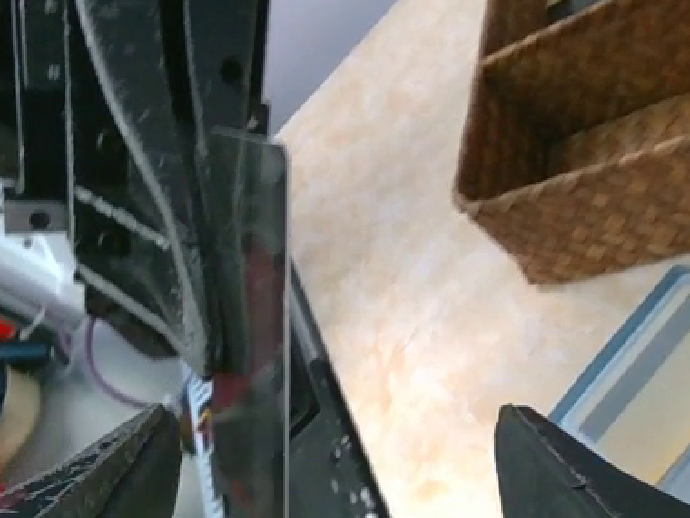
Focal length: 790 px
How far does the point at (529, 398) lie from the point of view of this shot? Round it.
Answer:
I'd say 0.41 metres.
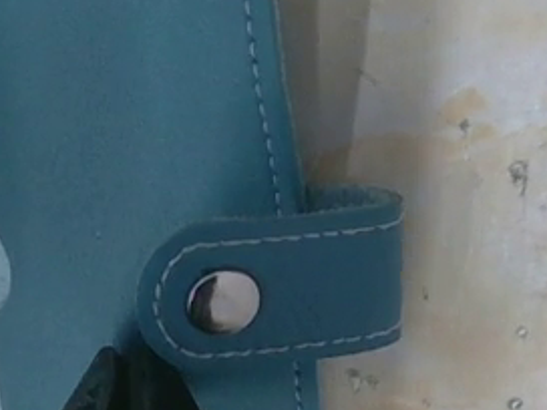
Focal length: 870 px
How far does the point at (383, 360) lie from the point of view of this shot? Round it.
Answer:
I'd say 0.14 metres.
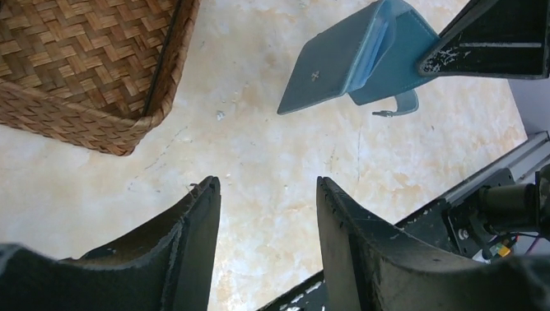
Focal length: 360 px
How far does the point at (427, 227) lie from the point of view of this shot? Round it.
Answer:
I'd say 0.44 metres.
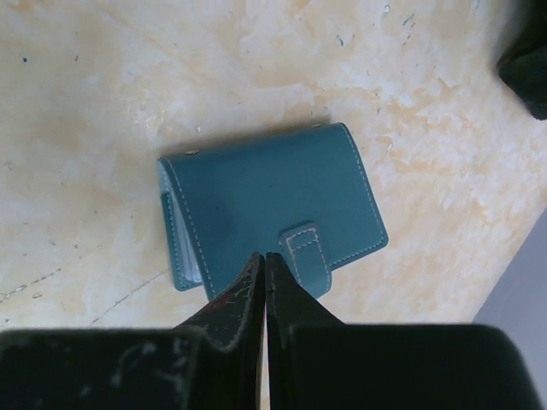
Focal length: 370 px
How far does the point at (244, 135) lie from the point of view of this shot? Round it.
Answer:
I'd say 0.19 metres.
